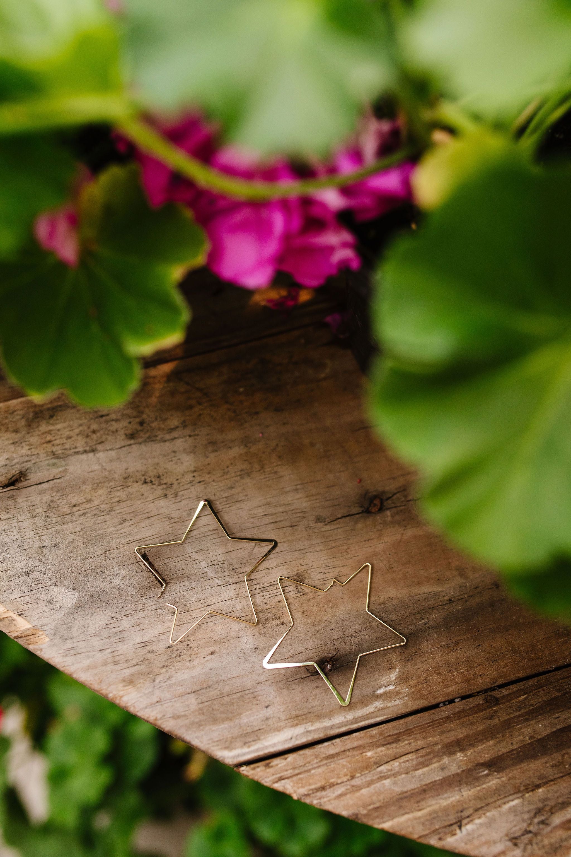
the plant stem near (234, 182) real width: 4 millimetres.
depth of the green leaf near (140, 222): 251 millimetres.
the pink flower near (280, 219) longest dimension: 91 millimetres.
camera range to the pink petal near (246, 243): 240 millimetres.
